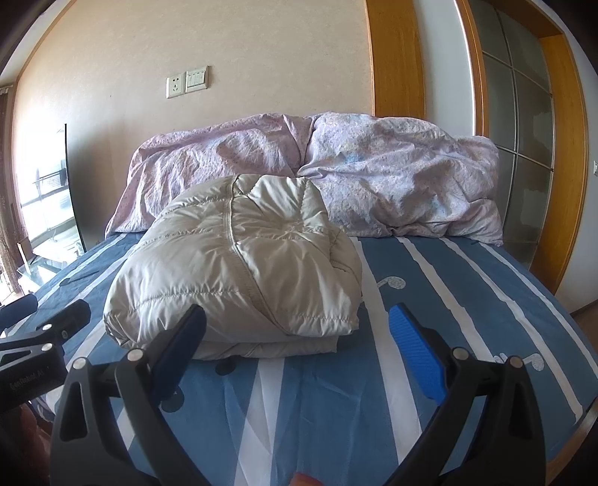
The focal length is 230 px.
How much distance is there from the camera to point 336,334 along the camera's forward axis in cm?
19.0

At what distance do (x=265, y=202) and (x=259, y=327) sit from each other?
184 mm

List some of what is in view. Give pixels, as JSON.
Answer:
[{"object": "wooden sliding door", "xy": [523, 149]}]

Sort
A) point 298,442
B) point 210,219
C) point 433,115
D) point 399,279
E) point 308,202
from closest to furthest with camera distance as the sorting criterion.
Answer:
point 298,442, point 210,219, point 308,202, point 399,279, point 433,115

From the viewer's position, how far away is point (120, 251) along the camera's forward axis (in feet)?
1.511

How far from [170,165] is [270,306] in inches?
21.97

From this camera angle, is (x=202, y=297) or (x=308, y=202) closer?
(x=202, y=297)

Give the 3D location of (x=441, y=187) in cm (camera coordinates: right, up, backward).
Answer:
(36.1, 14.4, -48.4)

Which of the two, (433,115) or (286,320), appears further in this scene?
(433,115)

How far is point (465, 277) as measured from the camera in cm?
35.4

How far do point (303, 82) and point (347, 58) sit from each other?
158 mm

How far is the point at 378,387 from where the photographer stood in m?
0.189

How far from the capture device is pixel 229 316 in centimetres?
17.6

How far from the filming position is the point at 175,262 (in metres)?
0.195

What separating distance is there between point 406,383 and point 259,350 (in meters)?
0.159

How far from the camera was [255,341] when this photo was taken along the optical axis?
194 millimetres

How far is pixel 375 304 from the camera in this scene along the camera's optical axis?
0.310 m

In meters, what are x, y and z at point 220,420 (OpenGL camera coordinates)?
(-0.071, -0.162, -0.156)
